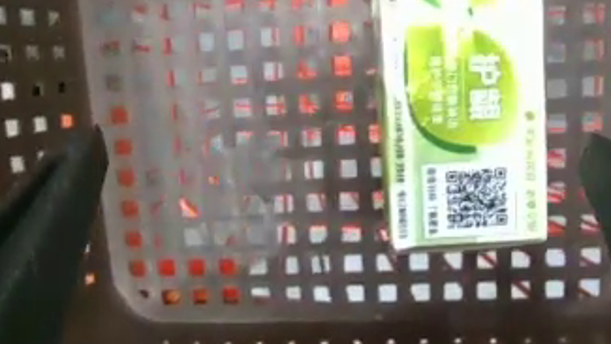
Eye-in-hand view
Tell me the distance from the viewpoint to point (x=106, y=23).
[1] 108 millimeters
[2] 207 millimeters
2
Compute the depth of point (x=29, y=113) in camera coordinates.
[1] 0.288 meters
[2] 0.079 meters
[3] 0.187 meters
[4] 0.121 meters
3
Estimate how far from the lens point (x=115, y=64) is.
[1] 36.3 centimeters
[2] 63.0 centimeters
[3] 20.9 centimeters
3
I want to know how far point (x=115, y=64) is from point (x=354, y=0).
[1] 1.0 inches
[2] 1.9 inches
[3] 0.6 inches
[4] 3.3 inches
4
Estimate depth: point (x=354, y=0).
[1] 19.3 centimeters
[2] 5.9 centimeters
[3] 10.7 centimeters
1
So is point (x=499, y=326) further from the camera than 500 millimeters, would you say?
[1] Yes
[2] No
2
